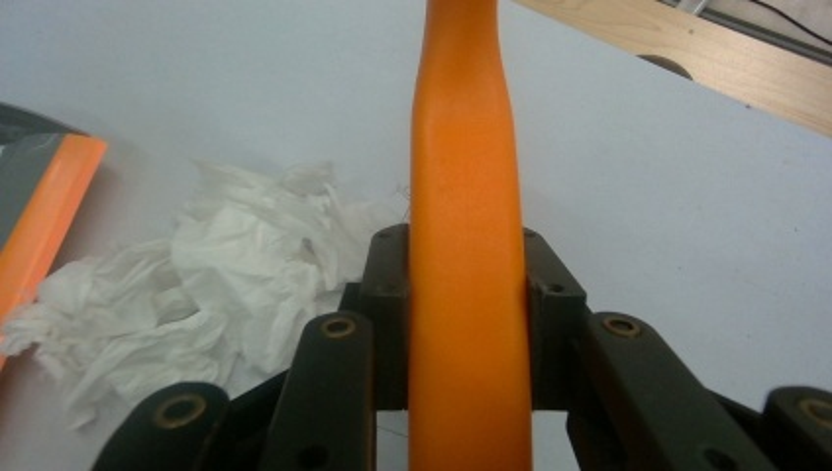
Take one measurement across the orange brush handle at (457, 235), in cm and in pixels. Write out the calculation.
Real size: about 2.2 cm
Opposite edges: (410, 237), (520, 234)
Size in the image = sqrt((520 - 410)^2 + (237 - 234)^2) = 110 px
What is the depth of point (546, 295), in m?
0.07
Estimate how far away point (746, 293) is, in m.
0.19
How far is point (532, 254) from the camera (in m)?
0.09
